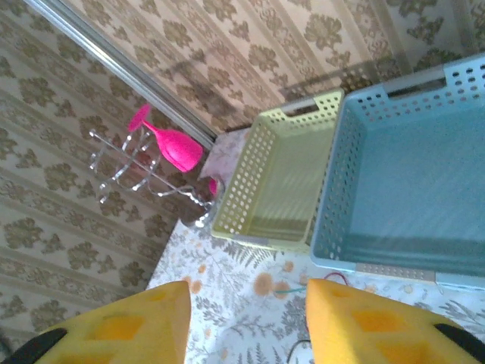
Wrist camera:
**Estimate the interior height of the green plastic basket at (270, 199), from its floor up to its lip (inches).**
Approx. 3.1 in.

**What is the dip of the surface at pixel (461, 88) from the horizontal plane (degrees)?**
Approx. 83°.

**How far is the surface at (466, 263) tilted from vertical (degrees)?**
Approx. 89°.

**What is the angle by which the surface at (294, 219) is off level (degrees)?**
Approx. 1°.

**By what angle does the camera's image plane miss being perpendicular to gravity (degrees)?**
Approx. 54°.

